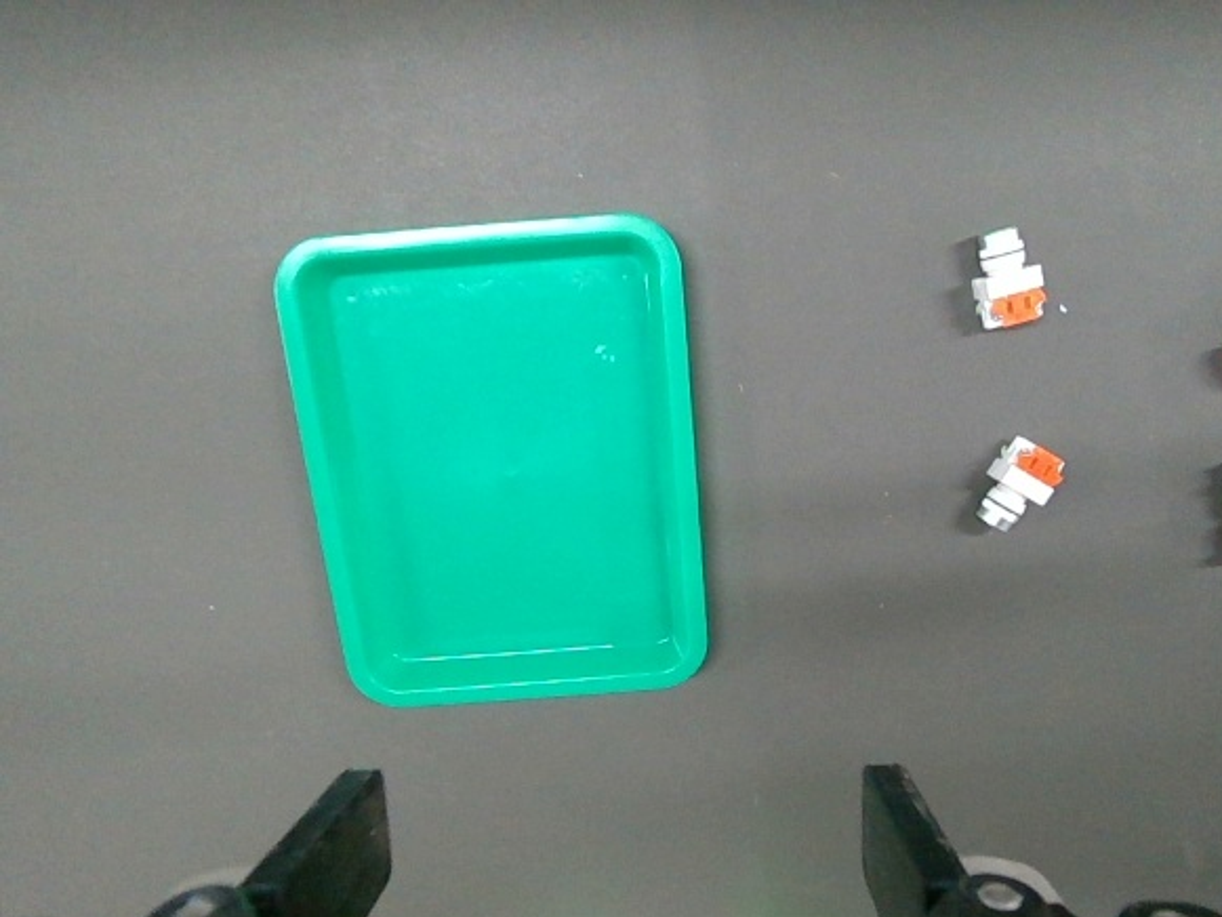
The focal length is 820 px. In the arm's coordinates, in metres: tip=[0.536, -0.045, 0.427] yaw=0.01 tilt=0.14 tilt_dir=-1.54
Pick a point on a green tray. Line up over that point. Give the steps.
Green tray: pixel (493, 388)
Spot straight below the gripper: (663, 468)
Offset right in the image: about -0.117 m
Offset up in the image: about 0.056 m
Image right, in the arm's axes = (cos(yaw), sin(yaw)) = (cos(0.01), sin(0.01)) = (1.000, 0.010)
Image up, in the arm's axes = (-sin(yaw), cos(yaw)) = (-0.010, 1.000)
Move = offset right * image right + offset up * image up = -0.117 * (1.000, 0.010) + 0.056 * (-0.010, 1.000) = (-0.118, 0.055) m
Target = tip + move = (0.536, -0.045) + (-0.118, 0.055) = (0.418, 0.010) m
Length of the move = sqrt((-0.118)^2 + 0.055^2) = 0.130 m
Lined up to begin with (within 0.02 m)? 0.130 >= 0.02, so no
